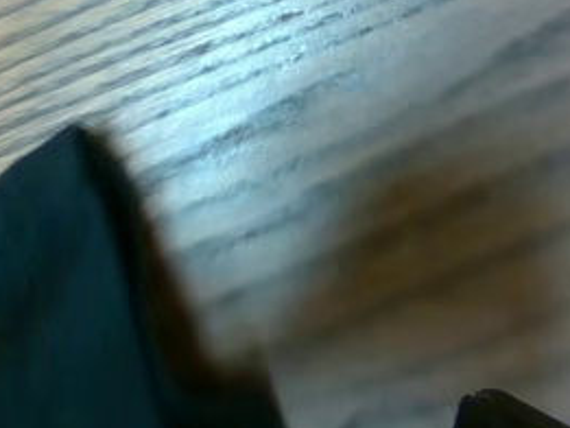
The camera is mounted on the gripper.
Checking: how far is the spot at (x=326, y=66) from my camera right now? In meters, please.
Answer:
0.126 m
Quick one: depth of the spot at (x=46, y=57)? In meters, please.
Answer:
0.129 m
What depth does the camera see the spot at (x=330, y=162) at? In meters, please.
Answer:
0.128 m
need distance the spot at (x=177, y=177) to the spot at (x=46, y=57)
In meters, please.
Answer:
0.035 m
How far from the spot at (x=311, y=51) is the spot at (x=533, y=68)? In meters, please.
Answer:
0.035 m
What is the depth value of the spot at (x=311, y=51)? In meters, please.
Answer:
0.126 m
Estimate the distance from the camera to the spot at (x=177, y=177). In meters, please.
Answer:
0.130 m
